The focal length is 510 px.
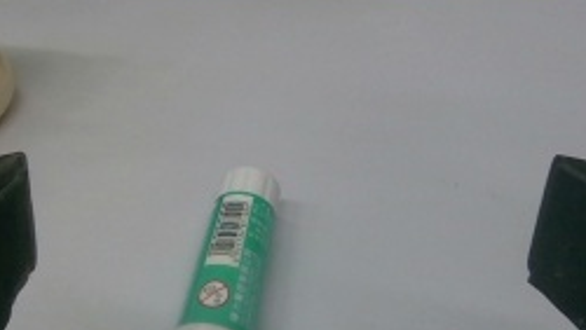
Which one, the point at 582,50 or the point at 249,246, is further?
the point at 582,50

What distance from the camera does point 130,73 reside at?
0.30 metres

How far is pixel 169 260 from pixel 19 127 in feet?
0.45

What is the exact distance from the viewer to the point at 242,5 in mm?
372

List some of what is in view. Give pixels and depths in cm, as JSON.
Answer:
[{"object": "green-labelled glue stick", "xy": [226, 291], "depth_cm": 15.9}]

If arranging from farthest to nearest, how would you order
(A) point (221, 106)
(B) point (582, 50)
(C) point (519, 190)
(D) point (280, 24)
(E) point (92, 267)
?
1. (D) point (280, 24)
2. (B) point (582, 50)
3. (A) point (221, 106)
4. (C) point (519, 190)
5. (E) point (92, 267)

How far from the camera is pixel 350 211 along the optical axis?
0.715ft

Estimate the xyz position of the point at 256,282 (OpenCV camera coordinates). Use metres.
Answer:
(-0.012, 0.038, 0.169)

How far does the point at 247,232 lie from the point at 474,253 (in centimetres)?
8.7

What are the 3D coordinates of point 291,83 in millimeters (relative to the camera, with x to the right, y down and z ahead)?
(-2, -47, 292)

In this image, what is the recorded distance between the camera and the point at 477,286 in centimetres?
19.0

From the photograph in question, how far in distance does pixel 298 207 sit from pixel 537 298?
91 mm

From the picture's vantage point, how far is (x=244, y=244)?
0.570ft

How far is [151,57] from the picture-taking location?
31.9 cm

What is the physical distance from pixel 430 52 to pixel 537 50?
0.06 m

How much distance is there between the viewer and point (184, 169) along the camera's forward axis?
0.24m

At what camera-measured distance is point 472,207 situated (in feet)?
0.72

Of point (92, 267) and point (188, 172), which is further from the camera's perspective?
point (188, 172)
